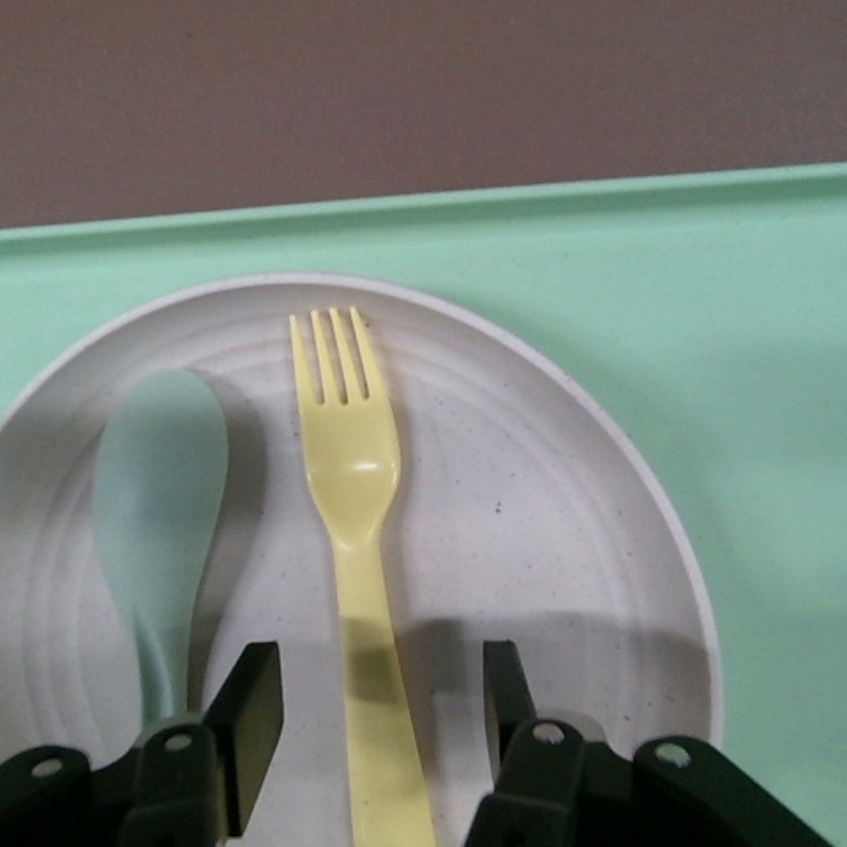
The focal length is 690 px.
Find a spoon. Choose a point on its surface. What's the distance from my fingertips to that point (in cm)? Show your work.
Where the fingertips would meet: at (381, 674), depth ≈ 16.4 cm
Spoon: at (164, 450), depth ≈ 17.7 cm
Ahead = object depth − fingertip depth = 17.7 − 16.4 = 1.3 cm
Right of the fingertips ≈ -5.7 cm
Down from the fingertips ≈ -5.3 cm
Straight-line distance = √(ahead² + right² + down²) = √(1.3² + (-5.7)² + (-5.3)²) = 7.9 cm
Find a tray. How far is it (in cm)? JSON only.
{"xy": [777, 327], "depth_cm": 17.0}
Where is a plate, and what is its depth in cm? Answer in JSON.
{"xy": [537, 537], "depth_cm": 17.8}
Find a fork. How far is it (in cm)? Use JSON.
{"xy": [348, 436], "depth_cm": 17.1}
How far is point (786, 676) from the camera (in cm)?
17.3
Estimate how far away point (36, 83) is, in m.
0.197
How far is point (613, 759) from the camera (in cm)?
11.6
